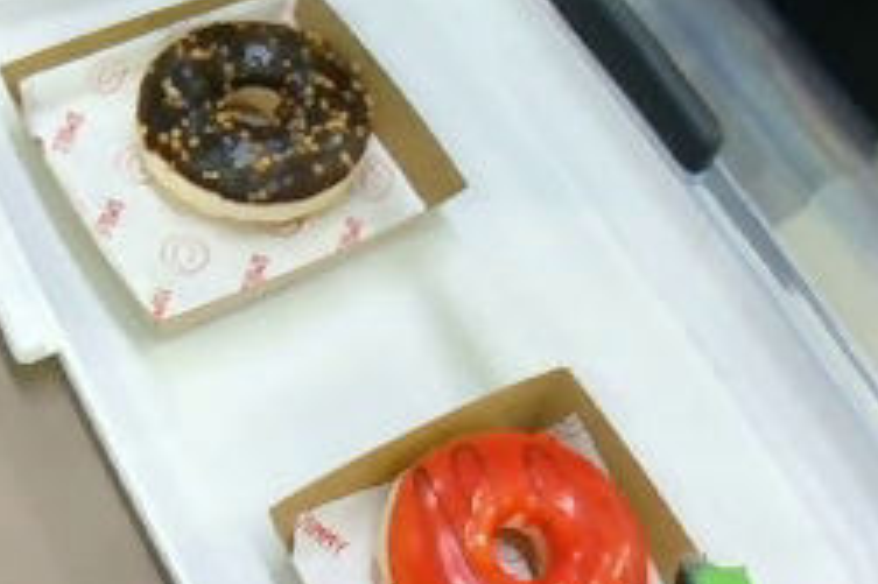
The width across the chocolate donut at (250, 110) works out to 0.090 m.
From the viewpoint of this photo, the red-glazed donut at (522, 494) is 0.415 m away.
From the viewpoint of this photo, the chocolate donut at (250, 110) is 0.494 m away.
